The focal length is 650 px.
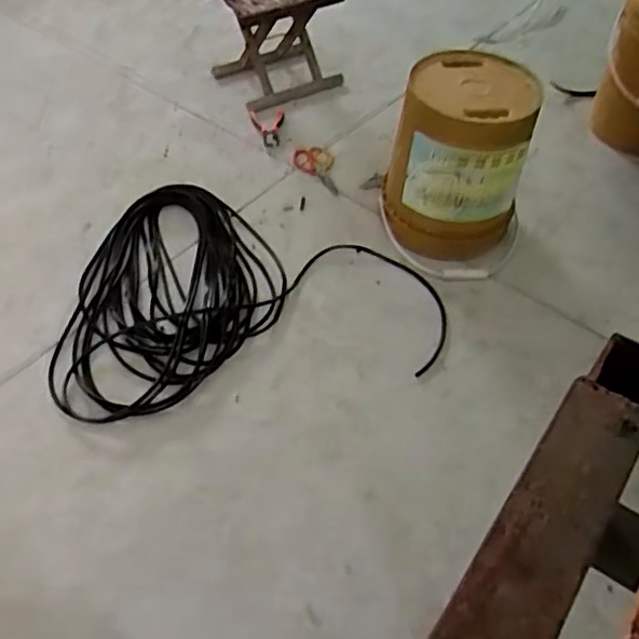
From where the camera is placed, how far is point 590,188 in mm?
1592

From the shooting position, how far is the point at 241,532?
1.068 meters

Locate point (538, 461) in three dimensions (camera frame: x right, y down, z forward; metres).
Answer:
(0.122, 0.079, 0.361)

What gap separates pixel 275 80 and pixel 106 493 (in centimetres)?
126.9

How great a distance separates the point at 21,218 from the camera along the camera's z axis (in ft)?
4.542

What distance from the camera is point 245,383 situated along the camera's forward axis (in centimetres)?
127.1

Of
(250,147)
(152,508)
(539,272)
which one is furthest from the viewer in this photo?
(250,147)

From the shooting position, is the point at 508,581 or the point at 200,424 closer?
the point at 508,581

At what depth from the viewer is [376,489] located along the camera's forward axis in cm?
110.0

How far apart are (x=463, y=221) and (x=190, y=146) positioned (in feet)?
2.462

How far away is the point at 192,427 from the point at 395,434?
1.256 ft

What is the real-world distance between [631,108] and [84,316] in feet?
4.577

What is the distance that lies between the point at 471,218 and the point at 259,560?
79.7 centimetres

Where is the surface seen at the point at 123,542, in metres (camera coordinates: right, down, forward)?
(-0.327, 0.372, 1.084)

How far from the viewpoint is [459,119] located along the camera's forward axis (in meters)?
1.220

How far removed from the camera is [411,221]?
1391 mm

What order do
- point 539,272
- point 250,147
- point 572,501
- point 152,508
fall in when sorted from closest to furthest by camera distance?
1. point 572,501
2. point 152,508
3. point 539,272
4. point 250,147

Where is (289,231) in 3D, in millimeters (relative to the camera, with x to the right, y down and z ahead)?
(-68, -203, 1497)

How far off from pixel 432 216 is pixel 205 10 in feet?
3.442

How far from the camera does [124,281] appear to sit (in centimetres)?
136.0

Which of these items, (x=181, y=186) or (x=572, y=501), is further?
(x=181, y=186)

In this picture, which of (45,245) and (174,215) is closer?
(45,245)

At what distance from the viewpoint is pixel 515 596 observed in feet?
1.034
